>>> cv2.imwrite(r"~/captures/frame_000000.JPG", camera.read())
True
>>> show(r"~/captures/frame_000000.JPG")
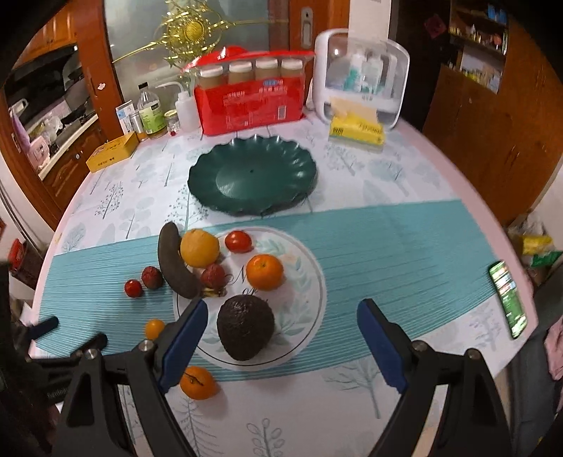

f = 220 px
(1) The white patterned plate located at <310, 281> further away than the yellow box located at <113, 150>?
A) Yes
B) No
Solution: B) No
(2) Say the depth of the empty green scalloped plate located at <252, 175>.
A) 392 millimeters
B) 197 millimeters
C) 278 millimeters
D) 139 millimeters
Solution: A) 392 millimeters
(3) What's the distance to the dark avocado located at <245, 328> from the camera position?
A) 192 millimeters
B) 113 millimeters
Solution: A) 192 millimeters
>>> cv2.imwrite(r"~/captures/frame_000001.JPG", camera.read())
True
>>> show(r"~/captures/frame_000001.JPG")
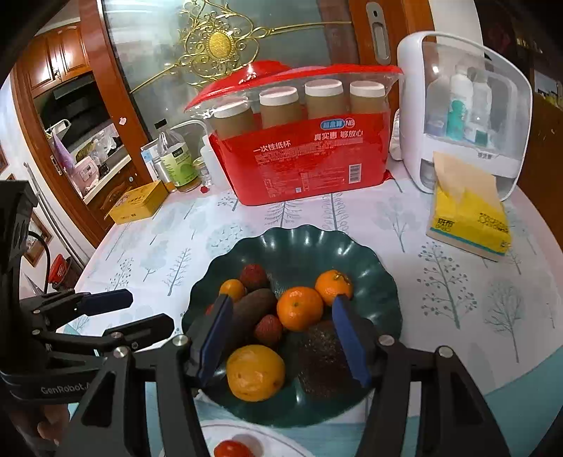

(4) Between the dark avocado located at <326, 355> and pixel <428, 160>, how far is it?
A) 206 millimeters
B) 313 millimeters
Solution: B) 313 millimeters
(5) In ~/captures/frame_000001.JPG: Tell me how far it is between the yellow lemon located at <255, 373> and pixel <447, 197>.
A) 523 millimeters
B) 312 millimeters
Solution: B) 312 millimeters
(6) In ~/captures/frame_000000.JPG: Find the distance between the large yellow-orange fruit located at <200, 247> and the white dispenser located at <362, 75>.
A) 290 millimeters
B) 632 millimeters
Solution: B) 632 millimeters
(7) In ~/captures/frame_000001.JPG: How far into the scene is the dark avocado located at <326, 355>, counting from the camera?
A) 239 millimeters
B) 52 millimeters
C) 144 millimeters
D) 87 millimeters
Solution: C) 144 millimeters
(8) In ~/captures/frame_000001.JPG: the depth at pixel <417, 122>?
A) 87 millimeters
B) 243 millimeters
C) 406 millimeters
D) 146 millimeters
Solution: B) 243 millimeters
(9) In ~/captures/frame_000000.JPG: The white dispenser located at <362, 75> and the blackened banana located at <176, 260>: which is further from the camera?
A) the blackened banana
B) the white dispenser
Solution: B) the white dispenser
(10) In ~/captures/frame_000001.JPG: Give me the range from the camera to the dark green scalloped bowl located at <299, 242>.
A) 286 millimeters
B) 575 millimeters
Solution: A) 286 millimeters
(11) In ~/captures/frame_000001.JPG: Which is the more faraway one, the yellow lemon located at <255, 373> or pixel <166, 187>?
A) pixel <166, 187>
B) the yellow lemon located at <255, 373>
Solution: A) pixel <166, 187>
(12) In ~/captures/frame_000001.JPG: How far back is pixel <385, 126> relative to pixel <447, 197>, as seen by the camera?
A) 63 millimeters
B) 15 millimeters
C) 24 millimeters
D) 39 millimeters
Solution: D) 39 millimeters
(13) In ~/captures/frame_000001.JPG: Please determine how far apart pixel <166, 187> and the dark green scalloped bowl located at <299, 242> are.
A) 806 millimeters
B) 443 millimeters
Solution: B) 443 millimeters
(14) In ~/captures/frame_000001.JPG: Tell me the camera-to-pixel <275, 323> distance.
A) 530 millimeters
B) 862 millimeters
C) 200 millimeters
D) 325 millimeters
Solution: C) 200 millimeters
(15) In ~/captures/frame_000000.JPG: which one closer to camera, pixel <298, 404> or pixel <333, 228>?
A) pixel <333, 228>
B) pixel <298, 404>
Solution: B) pixel <298, 404>
